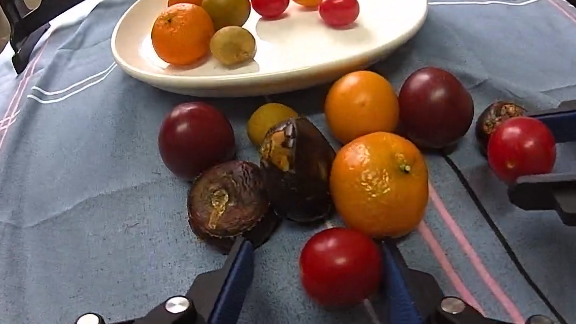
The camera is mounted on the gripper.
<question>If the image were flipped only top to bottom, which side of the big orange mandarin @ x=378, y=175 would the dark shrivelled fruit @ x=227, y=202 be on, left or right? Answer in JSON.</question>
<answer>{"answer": "left"}</answer>
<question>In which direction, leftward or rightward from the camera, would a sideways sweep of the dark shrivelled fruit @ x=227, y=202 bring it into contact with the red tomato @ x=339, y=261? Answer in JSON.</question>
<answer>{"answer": "rightward"}</answer>
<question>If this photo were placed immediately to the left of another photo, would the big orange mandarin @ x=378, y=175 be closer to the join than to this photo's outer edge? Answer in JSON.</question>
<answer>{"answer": "yes"}</answer>
